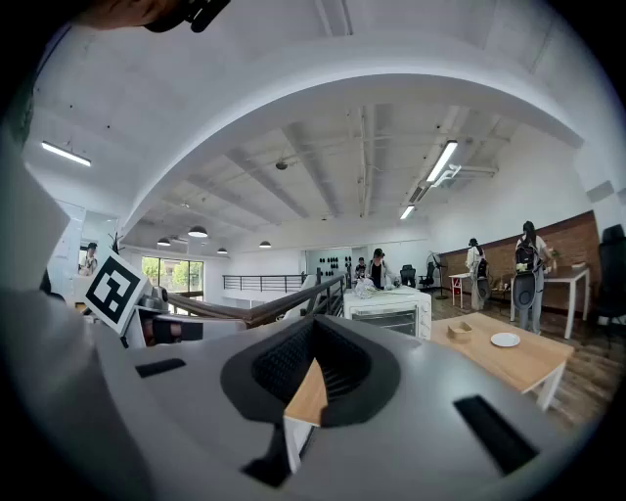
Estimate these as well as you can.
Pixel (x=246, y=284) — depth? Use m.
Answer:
7.42 metres
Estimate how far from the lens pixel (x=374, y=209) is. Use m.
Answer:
5.88 metres
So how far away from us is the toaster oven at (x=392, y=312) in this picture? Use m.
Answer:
0.63 metres
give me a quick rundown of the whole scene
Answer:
It's a wide fisheye view of a bright, open indoor workspace with a white beamed ceiling, hanging lamps and railings. Several people are standing around, two of them near tables on the right wearing backpack-like gear. A white oven-like appliance and a light wood table are close to the camera, with a black-and-white square marker on the left.
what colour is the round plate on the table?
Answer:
The plate is white.
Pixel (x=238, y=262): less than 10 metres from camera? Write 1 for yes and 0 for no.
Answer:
1
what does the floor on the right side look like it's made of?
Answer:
It looks like wood or wood-effect planks.
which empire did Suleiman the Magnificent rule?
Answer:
He ruled the Ottoman Empire.
